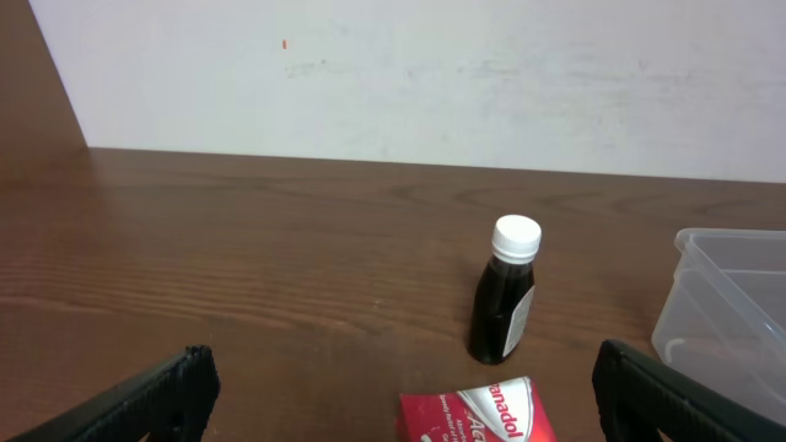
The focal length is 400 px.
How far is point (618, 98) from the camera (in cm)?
52.5
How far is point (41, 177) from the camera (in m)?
0.562
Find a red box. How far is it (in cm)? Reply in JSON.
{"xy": [478, 411], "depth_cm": 22.9}
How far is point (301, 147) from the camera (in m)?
0.614
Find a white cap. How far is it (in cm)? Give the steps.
Location: (517, 238)
Edges: (517, 215), (517, 263)
Size in the image = 263 - 215 = 48 px
Physical size ≈ 3.2 cm
Distance from the camera = focal length · physical size / size in the image = 400 · 3.2 / 48 = 26.7 cm
